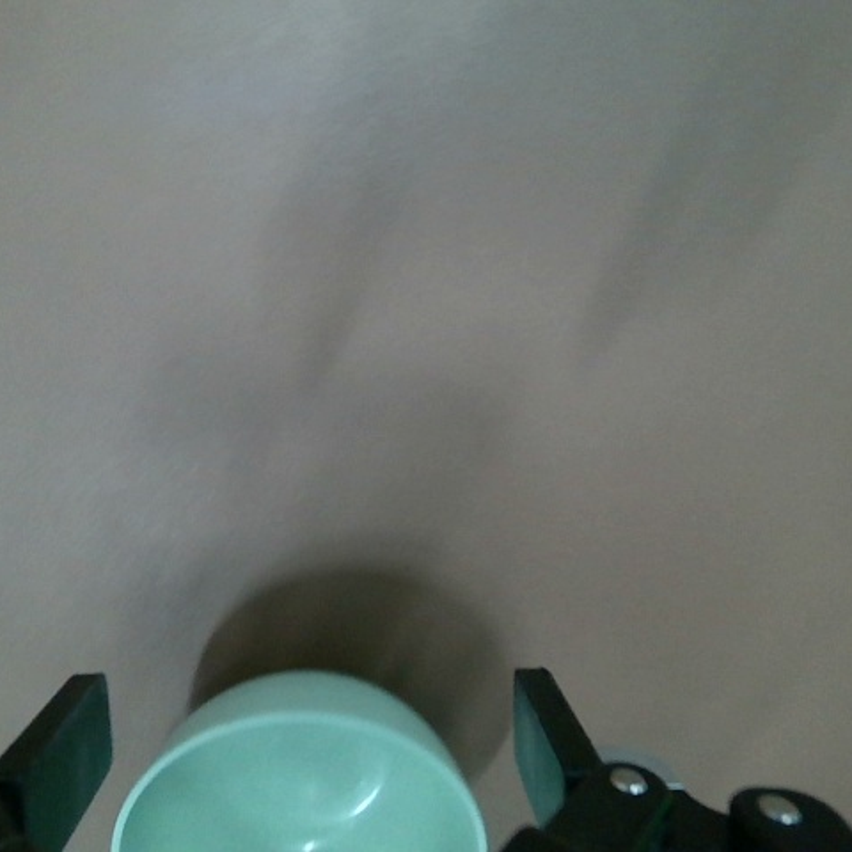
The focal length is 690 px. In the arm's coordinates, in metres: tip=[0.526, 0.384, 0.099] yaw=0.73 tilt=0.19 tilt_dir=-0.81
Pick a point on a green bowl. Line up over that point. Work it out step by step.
Green bowl: at (299, 762)
Spot straight below the gripper: (328, 506)
Offset right in the image ≈ -0.014 m
Offset up in the image ≈ -0.109 m
Image right, in the arm's axes = (cos(yaw), sin(yaw)) = (cos(0.73), sin(0.73)) = (0.745, 0.667)
Image up, in the arm's axes = (-sin(yaw), cos(yaw)) = (-0.667, 0.745)
Move = offset right * image right + offset up * image up = -0.014 * (0.745, 0.667) + (-0.109) * (-0.667, 0.745) = (0.062, -0.091) m
Target = tip + move = (0.526, 0.384) + (0.062, -0.091) = (0.588, 0.293) m
Distance to move = sqrt(0.062^2 + (-0.091)^2) = 0.110 m
Lined up to begin with (within 0.02 m)? 0.110 >= 0.02, so no
